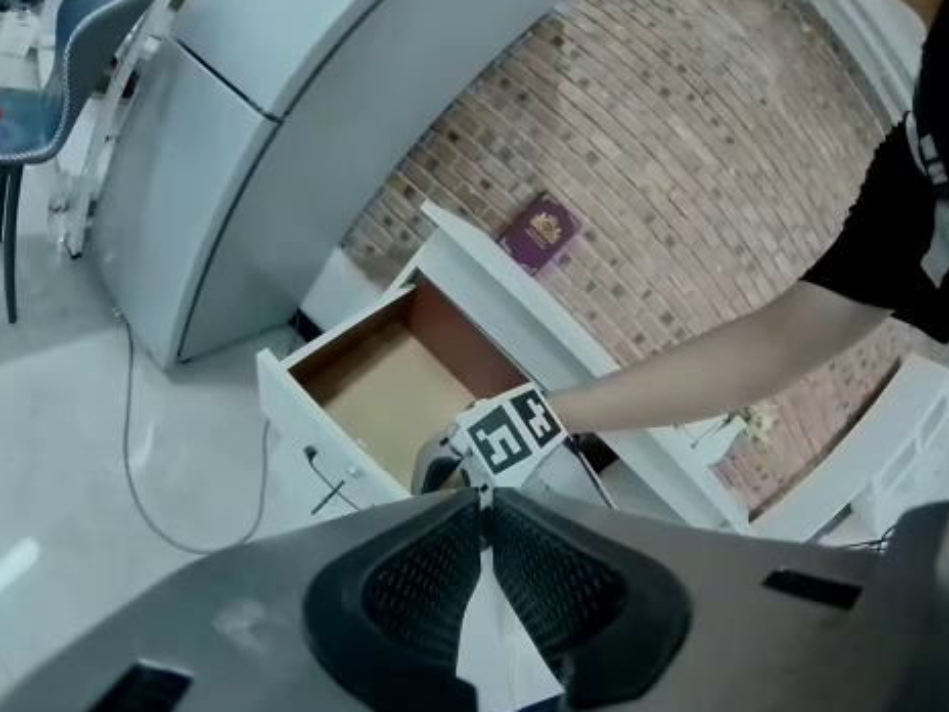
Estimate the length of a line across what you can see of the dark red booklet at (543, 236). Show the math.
Actual size: about 16.0 cm
Edge pixels: (520, 213), (558, 251)
Size in pixels = sqrt((558 - 520)^2 + (251 - 213)^2) = 54 px
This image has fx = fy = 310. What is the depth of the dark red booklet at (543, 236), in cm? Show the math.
Distance = focal length * actual size / size in pixels = 310 * 16.0 / 54 = 91.9 cm
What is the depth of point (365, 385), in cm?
47.3
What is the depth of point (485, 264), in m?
0.404
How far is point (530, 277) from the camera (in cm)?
92.8
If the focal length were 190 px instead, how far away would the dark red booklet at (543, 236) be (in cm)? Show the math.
Distance = focal length * actual size / size in pixels = 190 * 16.0 / 54 = 56.3 cm
